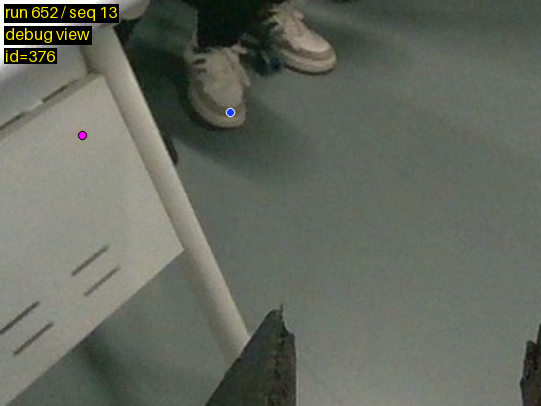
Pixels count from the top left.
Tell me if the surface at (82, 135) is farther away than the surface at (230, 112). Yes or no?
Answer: No
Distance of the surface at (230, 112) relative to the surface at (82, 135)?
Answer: 31.1 inches
